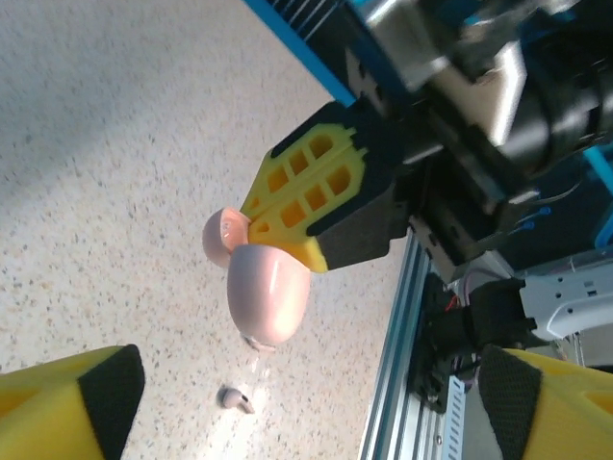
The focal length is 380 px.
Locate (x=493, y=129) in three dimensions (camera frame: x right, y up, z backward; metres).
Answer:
(0.065, 0.035, -0.129)

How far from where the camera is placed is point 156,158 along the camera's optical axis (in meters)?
0.36

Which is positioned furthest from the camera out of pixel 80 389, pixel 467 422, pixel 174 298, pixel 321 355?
pixel 467 422

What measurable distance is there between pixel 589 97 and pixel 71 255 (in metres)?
0.33

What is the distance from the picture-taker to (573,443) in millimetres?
62

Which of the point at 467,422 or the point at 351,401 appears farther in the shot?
the point at 467,422

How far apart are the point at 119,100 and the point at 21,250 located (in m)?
0.17

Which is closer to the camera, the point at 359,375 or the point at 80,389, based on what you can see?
the point at 80,389

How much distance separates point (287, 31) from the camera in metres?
0.61

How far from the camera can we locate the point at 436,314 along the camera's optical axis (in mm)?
533

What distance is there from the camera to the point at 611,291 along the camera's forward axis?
0.37m

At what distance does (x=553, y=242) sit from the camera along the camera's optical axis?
741mm

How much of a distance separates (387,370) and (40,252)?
1.245 feet

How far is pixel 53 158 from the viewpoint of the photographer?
0.998 feet

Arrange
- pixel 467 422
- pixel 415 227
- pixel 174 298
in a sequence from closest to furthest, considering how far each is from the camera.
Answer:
pixel 415 227, pixel 174 298, pixel 467 422

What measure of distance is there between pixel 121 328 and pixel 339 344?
0.23 meters

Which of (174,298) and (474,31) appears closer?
(474,31)

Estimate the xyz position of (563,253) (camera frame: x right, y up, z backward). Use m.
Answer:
(0.519, -0.048, -0.751)

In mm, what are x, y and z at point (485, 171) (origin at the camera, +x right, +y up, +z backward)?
(62, 20, -130)

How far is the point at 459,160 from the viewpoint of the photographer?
134mm

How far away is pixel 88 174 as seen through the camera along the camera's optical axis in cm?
31.7

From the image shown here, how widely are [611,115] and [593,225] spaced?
677 millimetres

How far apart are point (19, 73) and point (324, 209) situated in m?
0.32
